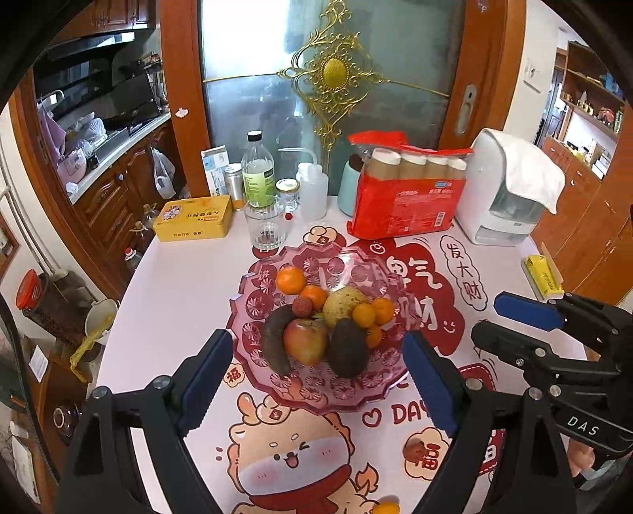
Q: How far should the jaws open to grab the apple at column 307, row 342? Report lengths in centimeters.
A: Something like 5.7 centimeters.
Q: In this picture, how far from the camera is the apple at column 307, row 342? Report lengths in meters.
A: Roughly 0.307 meters from the viewpoint.
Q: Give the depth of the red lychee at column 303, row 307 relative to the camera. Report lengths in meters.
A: It's roughly 0.349 meters from the lens.
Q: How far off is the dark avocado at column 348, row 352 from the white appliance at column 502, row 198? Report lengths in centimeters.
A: They're about 49.1 centimeters apart.
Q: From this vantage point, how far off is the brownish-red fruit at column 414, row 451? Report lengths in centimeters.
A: The camera is 25.9 centimeters from the brownish-red fruit at column 414, row 451.
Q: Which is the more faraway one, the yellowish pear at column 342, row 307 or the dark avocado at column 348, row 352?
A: the yellowish pear
